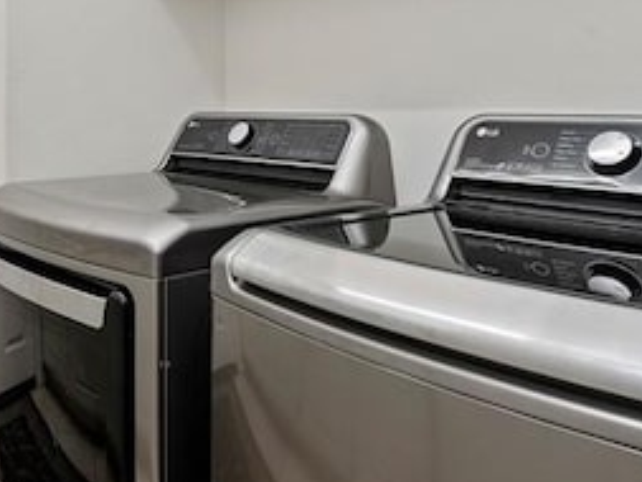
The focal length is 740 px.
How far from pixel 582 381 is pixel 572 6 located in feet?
3.28

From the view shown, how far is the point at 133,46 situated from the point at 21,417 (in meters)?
0.99

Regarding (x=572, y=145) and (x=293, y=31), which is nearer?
(x=572, y=145)

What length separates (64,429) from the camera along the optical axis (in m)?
1.28

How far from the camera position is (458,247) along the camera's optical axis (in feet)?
3.35

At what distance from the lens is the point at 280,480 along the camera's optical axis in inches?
37.8

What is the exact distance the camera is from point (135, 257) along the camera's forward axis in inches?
43.0

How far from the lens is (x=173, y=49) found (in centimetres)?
199

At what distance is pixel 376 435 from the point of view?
0.83 m

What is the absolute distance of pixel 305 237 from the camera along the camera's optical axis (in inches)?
40.1

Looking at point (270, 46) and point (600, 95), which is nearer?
point (600, 95)

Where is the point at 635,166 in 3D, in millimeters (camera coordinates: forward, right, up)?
(1238, 482, 127)

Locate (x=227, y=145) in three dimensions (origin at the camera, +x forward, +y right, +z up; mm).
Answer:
(1843, -244, 246)

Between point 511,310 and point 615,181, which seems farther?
point 615,181

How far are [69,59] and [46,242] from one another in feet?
2.34

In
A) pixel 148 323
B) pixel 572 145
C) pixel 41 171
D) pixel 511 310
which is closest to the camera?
pixel 511 310

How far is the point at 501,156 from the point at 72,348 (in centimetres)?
83

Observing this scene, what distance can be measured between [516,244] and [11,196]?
37.1 inches

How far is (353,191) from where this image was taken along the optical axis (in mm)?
1546

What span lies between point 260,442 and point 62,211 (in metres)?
0.54

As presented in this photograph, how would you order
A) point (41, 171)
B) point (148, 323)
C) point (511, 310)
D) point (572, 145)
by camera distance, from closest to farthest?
point (511, 310) → point (148, 323) → point (572, 145) → point (41, 171)

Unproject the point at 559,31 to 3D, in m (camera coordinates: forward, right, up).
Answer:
(1.48, 0.45, 0.41)

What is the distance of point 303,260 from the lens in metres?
0.93
